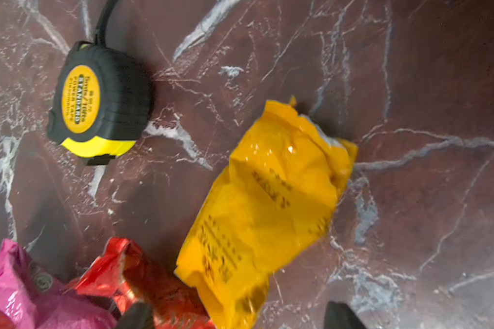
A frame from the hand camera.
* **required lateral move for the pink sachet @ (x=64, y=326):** left
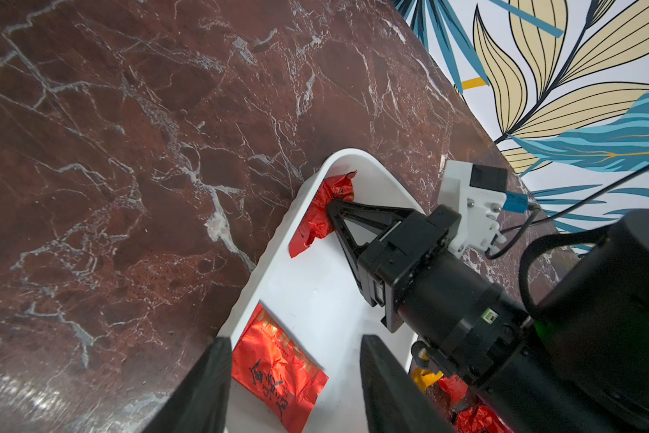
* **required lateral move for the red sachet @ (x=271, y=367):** left
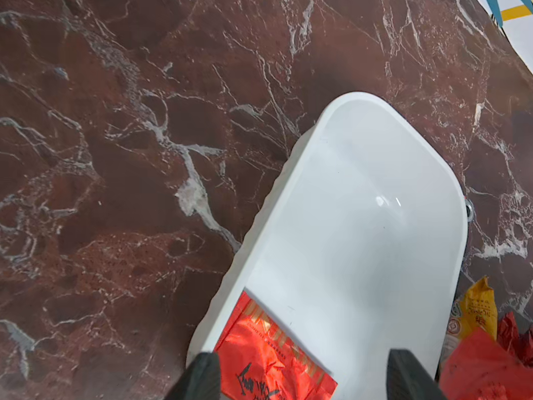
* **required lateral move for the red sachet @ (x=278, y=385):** left
